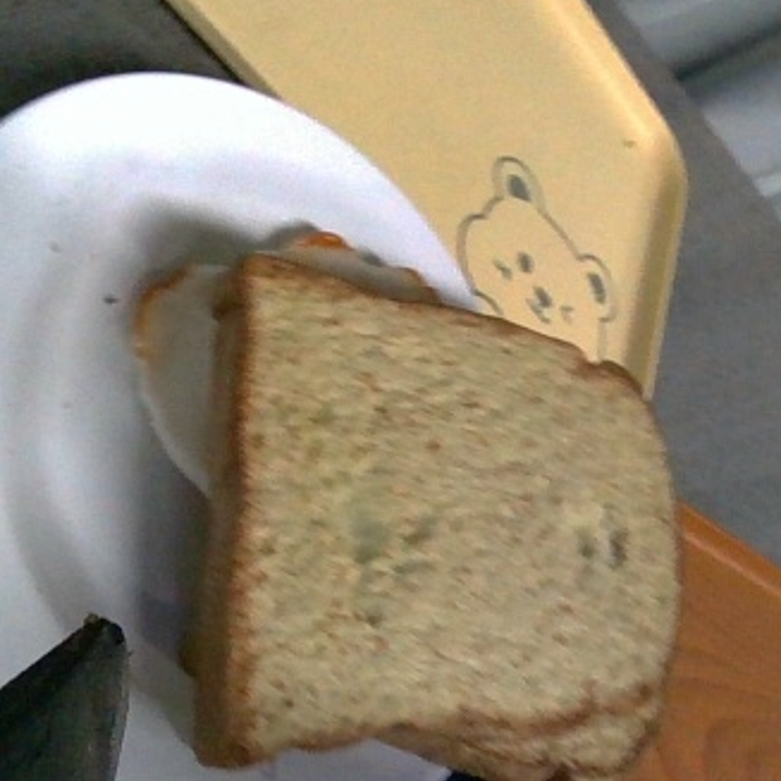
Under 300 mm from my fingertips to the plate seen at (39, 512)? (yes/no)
yes
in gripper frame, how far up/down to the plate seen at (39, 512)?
49 mm down
